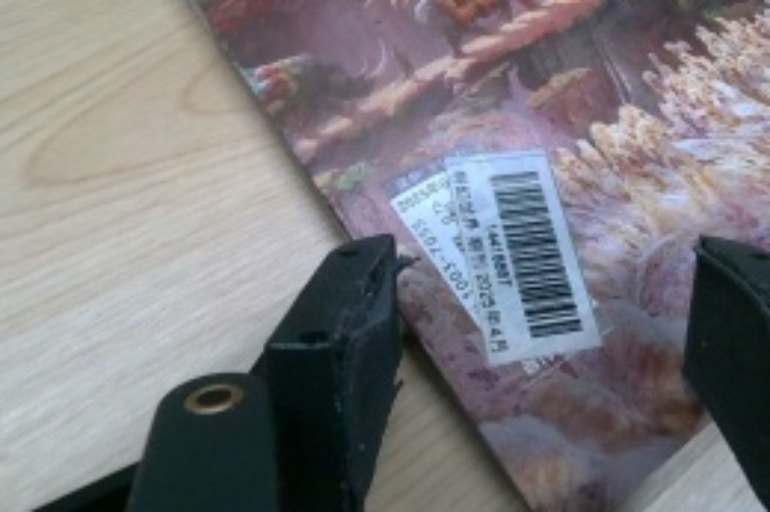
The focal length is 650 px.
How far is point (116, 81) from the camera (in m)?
0.13
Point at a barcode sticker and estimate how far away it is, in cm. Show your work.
Position in the image: (522, 253)
Opposite edges: (502, 154), (543, 357)
Span in the image = √((543 − 502)² + (357 − 154)²) = 207 px
Physical span ≈ 3.4 cm
Distance = focal length × physical span ÷ span in the image = 650 × 3.4 ÷ 207 = 10.7 cm
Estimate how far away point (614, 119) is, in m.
0.12
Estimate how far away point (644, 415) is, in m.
0.10
